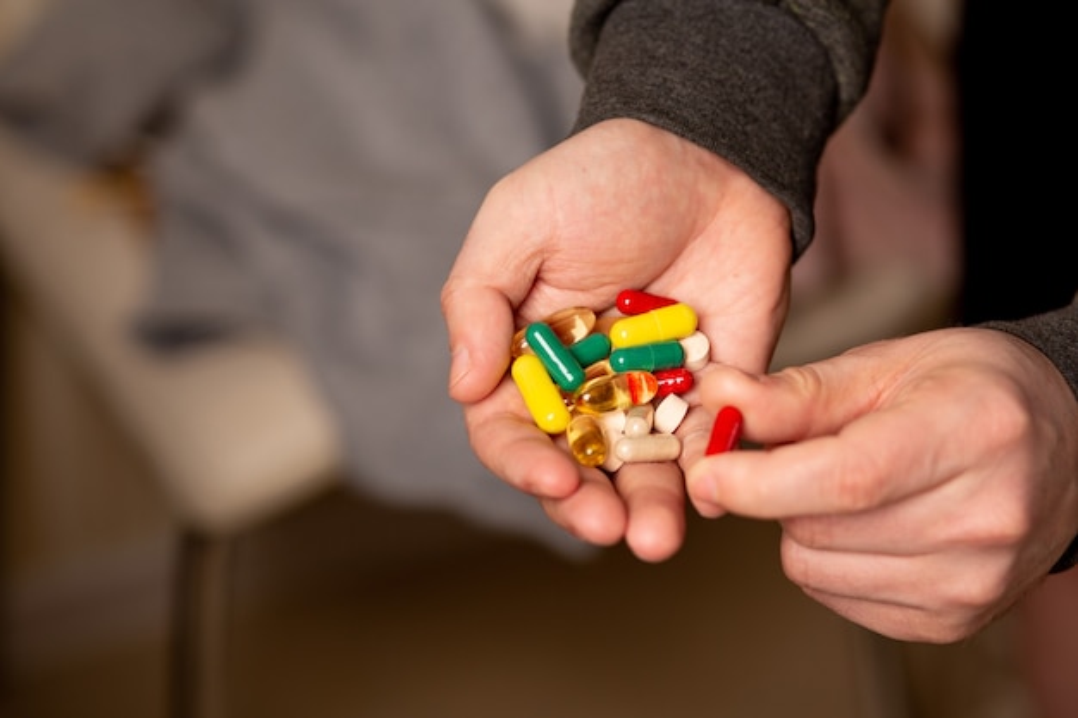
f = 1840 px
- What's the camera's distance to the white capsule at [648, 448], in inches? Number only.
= 17.0
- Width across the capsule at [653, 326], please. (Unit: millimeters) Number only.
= 8
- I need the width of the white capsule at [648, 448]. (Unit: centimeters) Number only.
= 0.6
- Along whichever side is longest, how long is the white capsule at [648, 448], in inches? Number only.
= 0.6
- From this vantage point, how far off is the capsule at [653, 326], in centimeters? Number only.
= 45.7
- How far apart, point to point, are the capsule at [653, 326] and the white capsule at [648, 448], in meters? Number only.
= 0.039
